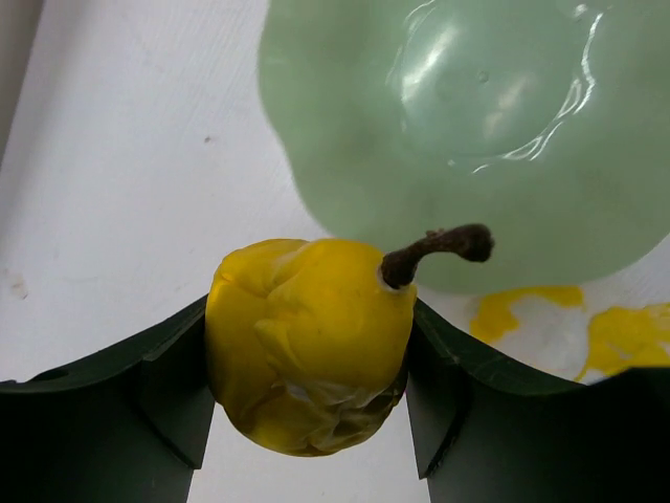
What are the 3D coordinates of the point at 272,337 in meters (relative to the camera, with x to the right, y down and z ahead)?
(-0.013, 0.020, 0.100)

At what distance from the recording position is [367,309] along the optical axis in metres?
0.10

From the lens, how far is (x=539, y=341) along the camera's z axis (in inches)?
8.99

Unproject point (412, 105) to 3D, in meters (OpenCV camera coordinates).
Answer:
(0.050, -0.088, 0.239)

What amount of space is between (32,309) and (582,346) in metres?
0.45

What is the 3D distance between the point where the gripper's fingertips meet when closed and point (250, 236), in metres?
0.16

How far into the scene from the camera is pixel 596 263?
0.632 ft

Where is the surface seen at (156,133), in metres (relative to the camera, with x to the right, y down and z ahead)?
(-0.125, -0.089, 0.299)

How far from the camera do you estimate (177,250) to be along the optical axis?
322 millimetres

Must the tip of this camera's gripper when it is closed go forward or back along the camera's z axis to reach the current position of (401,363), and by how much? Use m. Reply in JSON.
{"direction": "back", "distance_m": 0.039}

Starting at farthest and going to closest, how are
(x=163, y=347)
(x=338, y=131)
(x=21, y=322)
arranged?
(x=21, y=322) > (x=338, y=131) > (x=163, y=347)

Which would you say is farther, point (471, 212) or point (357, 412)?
point (471, 212)

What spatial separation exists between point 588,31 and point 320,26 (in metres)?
0.14

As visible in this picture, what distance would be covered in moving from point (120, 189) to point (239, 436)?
23.0 cm

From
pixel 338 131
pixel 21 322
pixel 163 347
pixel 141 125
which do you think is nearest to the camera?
pixel 163 347

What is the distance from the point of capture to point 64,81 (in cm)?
30.8

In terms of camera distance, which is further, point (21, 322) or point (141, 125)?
point (21, 322)

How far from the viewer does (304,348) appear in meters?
0.10

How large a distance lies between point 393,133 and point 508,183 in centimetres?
7.2

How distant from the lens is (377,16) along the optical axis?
0.739ft

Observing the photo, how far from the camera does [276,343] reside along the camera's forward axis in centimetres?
10.0

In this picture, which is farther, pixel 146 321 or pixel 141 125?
pixel 146 321

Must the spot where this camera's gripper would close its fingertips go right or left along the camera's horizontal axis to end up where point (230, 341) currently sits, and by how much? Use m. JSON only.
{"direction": "left", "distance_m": 0.020}

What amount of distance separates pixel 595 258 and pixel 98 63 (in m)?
0.34

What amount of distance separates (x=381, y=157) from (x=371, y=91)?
38mm

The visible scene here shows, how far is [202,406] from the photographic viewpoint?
119 mm

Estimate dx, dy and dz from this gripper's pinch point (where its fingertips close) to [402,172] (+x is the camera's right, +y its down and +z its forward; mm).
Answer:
(50, -65, 92)
